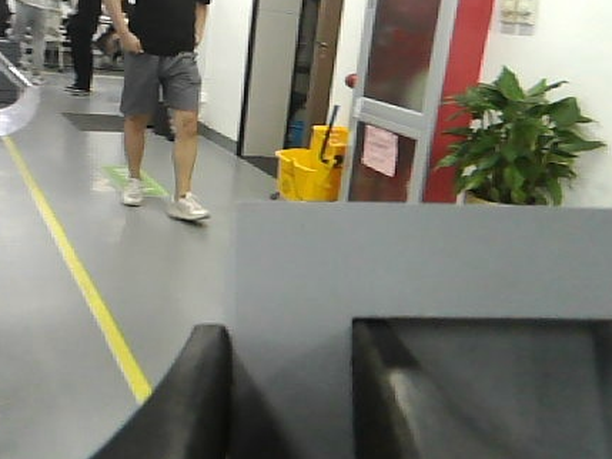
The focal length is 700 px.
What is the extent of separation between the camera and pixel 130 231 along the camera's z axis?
3507 mm

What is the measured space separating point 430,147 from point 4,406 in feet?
6.74

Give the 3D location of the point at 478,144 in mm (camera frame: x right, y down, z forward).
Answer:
(672, -330, 2761)

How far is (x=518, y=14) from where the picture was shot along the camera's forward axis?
301.6cm

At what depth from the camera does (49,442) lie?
185.2 cm

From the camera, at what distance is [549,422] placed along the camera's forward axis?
144 mm

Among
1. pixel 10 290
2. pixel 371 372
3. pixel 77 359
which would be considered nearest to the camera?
pixel 371 372

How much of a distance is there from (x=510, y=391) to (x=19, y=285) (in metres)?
2.85

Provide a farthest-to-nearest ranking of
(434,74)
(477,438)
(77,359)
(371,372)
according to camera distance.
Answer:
1. (434,74)
2. (77,359)
3. (371,372)
4. (477,438)

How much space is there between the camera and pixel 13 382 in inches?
82.33

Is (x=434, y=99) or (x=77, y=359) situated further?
(x=434, y=99)

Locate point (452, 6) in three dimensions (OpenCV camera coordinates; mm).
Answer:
(642, -975, 3070)

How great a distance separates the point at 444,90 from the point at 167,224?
1565 millimetres

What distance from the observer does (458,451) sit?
8.3cm

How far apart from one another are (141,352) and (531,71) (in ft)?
6.33

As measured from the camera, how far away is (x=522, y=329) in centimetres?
14.5

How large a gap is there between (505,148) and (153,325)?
145.0 centimetres

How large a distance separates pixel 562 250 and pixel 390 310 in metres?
0.04

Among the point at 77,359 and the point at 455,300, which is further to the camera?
the point at 77,359

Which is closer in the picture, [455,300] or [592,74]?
[455,300]

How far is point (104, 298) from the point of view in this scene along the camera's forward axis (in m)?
2.72

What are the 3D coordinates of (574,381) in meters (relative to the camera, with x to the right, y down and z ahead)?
(0.053, 0.030, 0.144)

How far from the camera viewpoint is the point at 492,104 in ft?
9.05
